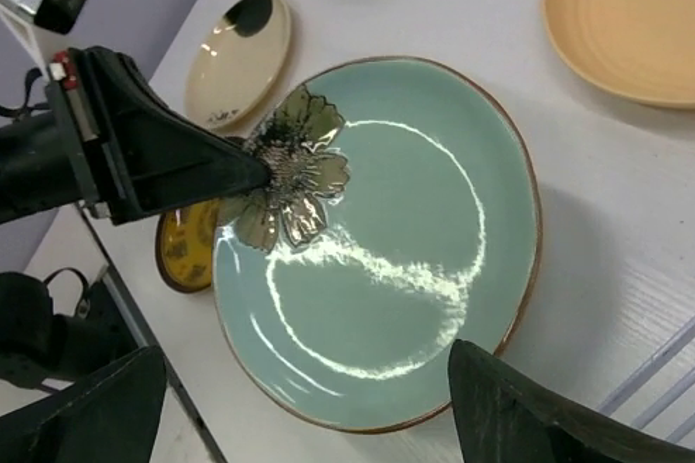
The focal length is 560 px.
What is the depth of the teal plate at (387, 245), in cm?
28.0
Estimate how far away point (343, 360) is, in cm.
29.8
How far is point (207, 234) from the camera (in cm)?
51.7
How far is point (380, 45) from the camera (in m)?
0.443
